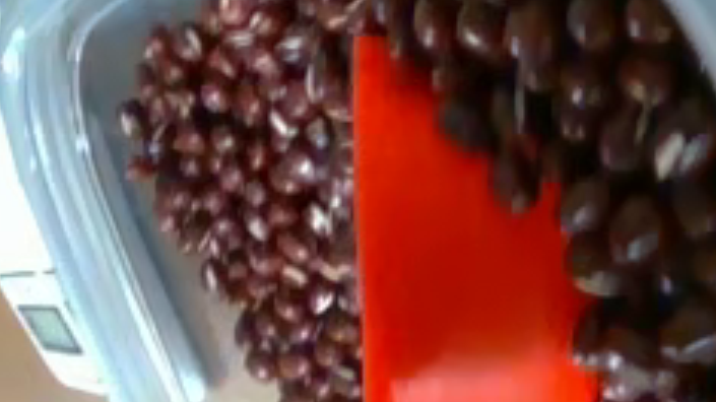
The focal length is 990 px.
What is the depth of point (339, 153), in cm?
14.1
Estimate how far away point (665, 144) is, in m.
0.094
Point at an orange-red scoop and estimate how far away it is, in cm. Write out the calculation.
Location: (479, 388)
Endpoints: (359, 258), (560, 249)
Span in the image = √((560 - 359)² + (258 - 249)²) = 201 px
True span ≈ 2.2 cm
Depth = focal length × true span / span in the image = 990 × 2.2 / 201 = 10.8 cm
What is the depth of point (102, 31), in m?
0.162
